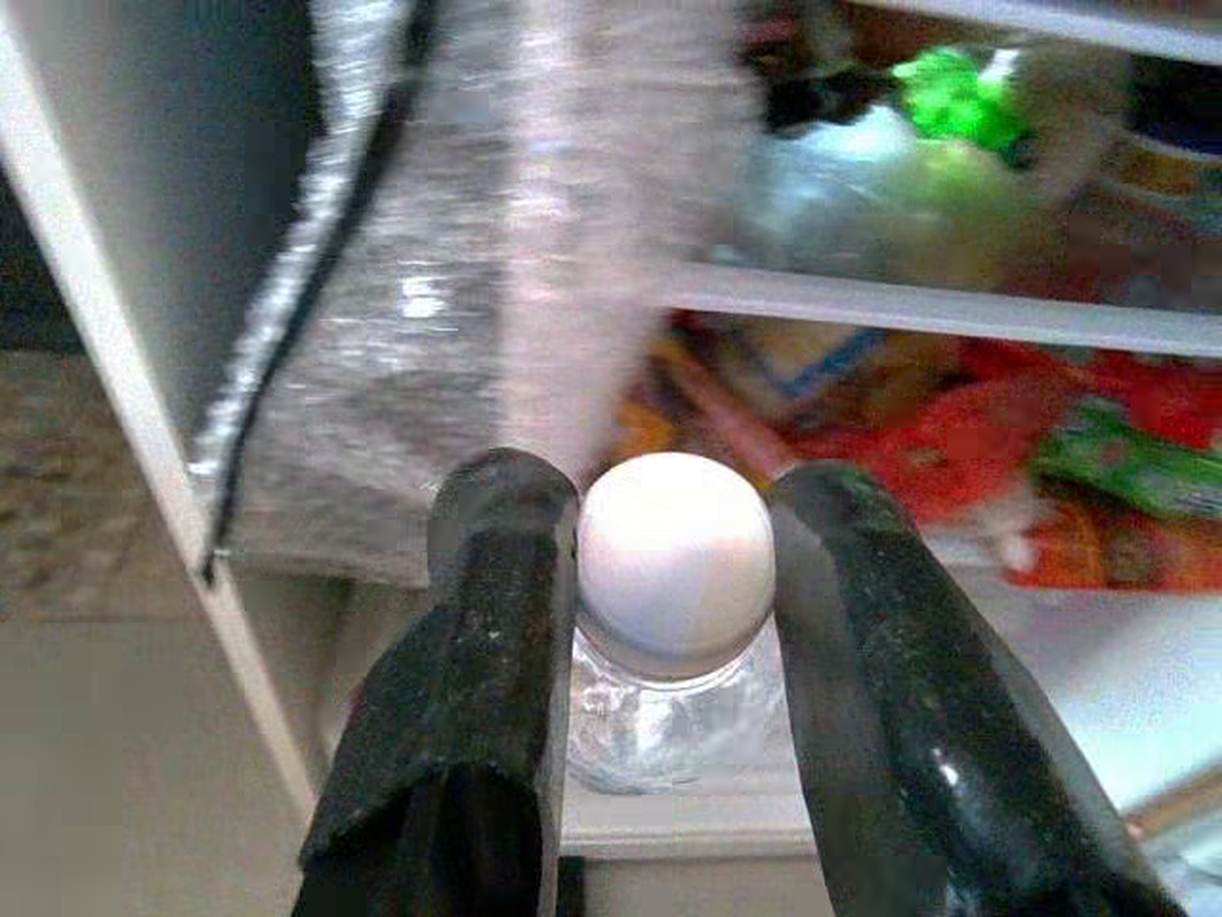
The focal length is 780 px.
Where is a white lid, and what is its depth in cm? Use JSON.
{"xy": [676, 568], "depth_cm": 8.9}
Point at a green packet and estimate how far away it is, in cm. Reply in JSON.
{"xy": [1165, 478], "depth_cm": 56.4}
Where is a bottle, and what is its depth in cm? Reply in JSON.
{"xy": [697, 520], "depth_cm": 9.2}
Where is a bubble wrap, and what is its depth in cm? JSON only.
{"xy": [485, 316], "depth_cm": 24.3}
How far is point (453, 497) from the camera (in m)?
0.092
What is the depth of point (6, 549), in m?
0.938
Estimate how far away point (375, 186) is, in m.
0.210
